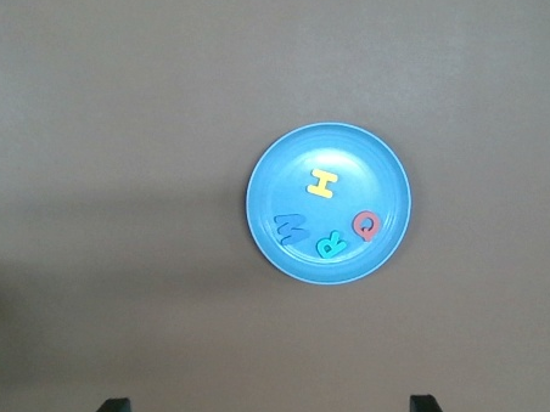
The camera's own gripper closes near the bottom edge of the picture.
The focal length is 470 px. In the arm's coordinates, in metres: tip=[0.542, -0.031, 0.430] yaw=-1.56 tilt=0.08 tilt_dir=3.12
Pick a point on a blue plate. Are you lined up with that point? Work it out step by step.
Blue plate: pixel (329, 193)
Going straight down, the gripper lands at: (291, 211)
Offset right in the picture ≈ 0.046 m
Offset up in the picture ≈ 0.021 m
Picture right, in the arm's axes = (cos(yaw), sin(yaw)) = (cos(-1.56), sin(-1.56)) = (0.011, -1.000)
Picture up, in the arm's axes = (-sin(yaw), cos(yaw)) = (1.000, 0.011)
Move = offset right · picture right + offset up · picture up = 0.046 · (0.011, -1.000) + 0.021 · (1.000, 0.011) = (0.022, -0.046) m
Goal = tip + move = (0.542, -0.031) + (0.022, -0.046) = (0.564, -0.077) m
Distance to move = √(0.022² + (-0.046)²) = 0.051 m
Lined up (within 0.02 m)? 0.051 ≥ 0.02, so no
